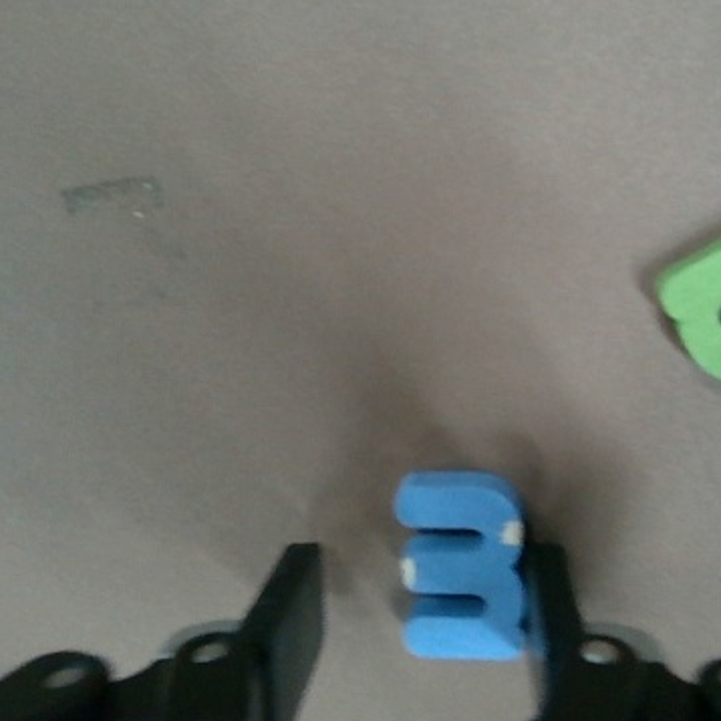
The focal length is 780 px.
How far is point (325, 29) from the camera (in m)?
0.14
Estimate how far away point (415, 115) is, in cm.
13.9
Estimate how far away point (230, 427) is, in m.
0.15
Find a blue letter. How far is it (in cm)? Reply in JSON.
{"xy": [460, 564], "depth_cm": 14.6}
